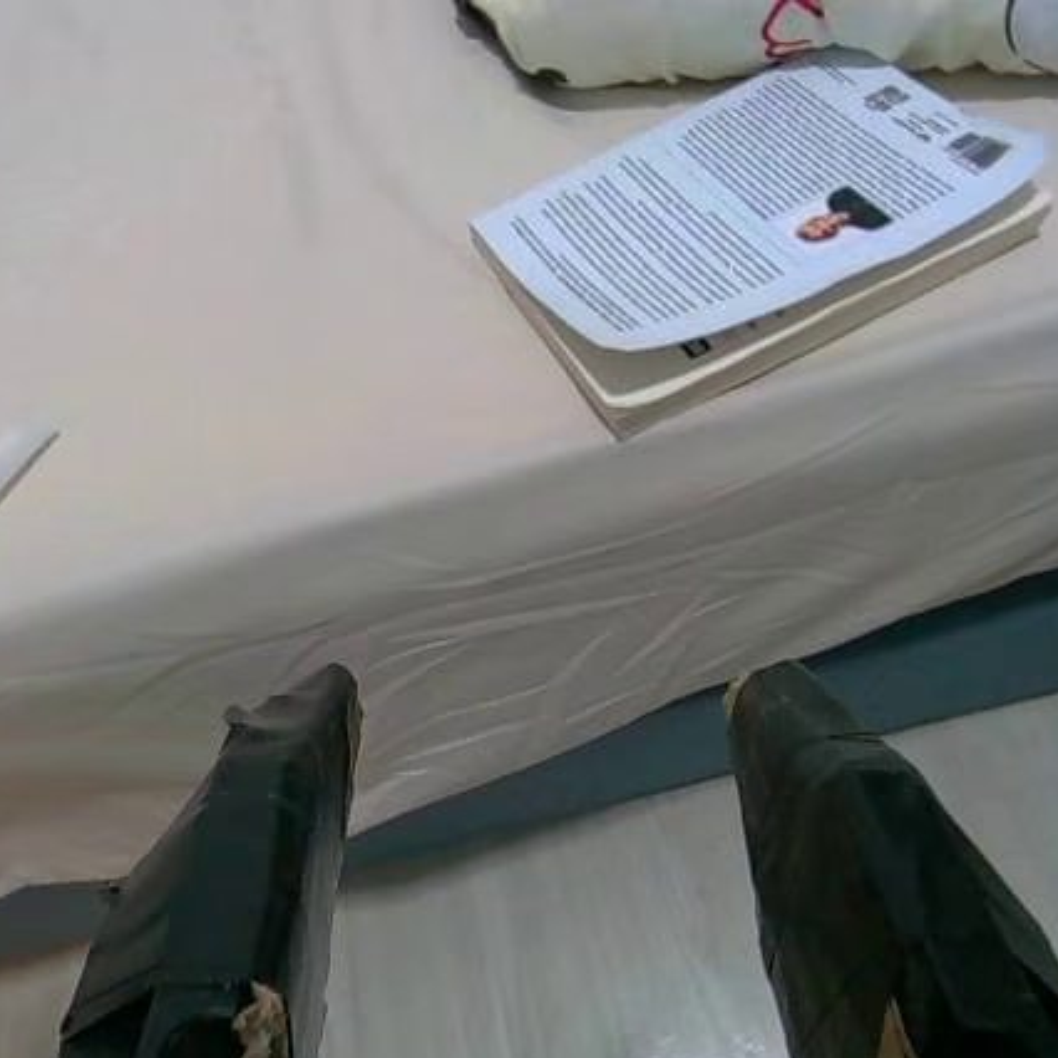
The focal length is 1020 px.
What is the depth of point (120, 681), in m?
0.471
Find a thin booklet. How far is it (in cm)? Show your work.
Location: (825, 192)
Edges: (543, 333), (974, 117)
Size in pixels = sqrt((974 - 543)^2 + (333 - 117)^2) = 482 px
Actual size ≈ 20.1 cm
Distance = focal length * actual size / size in pixels = 1020 * 20.1 / 482 = 42.5 cm
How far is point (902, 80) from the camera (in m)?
0.447
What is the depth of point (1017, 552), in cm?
49.5
